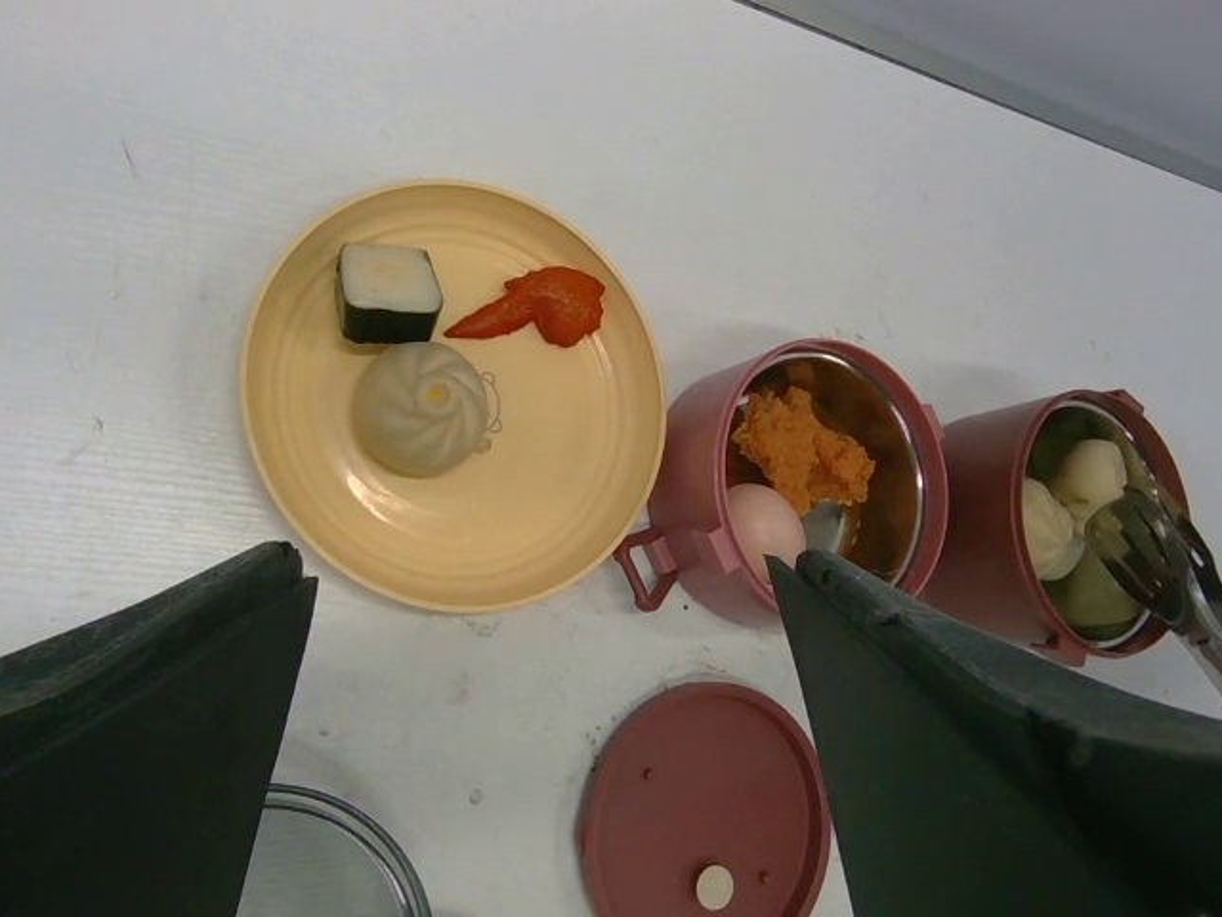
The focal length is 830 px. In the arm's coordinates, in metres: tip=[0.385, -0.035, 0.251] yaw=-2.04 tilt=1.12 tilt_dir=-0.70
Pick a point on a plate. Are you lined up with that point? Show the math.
Plate: pixel (474, 539)
Where the gripper would land if it went straight down: (335, 597)
Gap right in the picture ≈ 0.061 m
Gap up in the picture ≈ 0.029 m
Picture right, in the arm's axes = (cos(yaw), sin(yaw)) = (cos(-2.04), sin(-2.04)) = (-0.452, -0.892)
Picture up, in the arm's axes = (-sin(yaw), cos(yaw)) = (0.892, -0.452)
Move = gap right × picture right + gap up × picture up = 0.061 × (-0.452, -0.892) + 0.029 × (0.892, -0.452) = (-0.002, -0.068) m
Goal = tip + move = (0.385, -0.035) + (-0.002, -0.068) = (0.383, -0.103) m
Distance to move = √((-0.002)² + (-0.068)²) = 0.068 m
Lined up (within 0.02 m)? 0.068 ≥ 0.02, so no
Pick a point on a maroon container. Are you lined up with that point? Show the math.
Maroon container: pixel (986, 591)
Where the gripper would land if it went straight down: (335, 597)
Gap right in the picture ≈ 0.311 m
Gap up in the picture ≈ 0.008 m
Picture right, in the arm's axes = (cos(yaw), sin(yaw)) = (cos(-2.04), sin(-2.04)) = (-0.452, -0.892)
Picture up, in the arm's axes = (-sin(yaw), cos(yaw)) = (0.892, -0.452)
Move = gap right × picture right + gap up × picture up = 0.311 × (-0.452, -0.892) + 0.008 × (0.892, -0.452) = (-0.133, -0.281) m
Goal = tip + move = (0.385, -0.035) + (-0.133, -0.281) = (0.252, -0.316) m
Distance to move = √((-0.133)² + (-0.281)²) = 0.311 m
Lined up (within 0.02 m)? 0.311 ≥ 0.02, so no
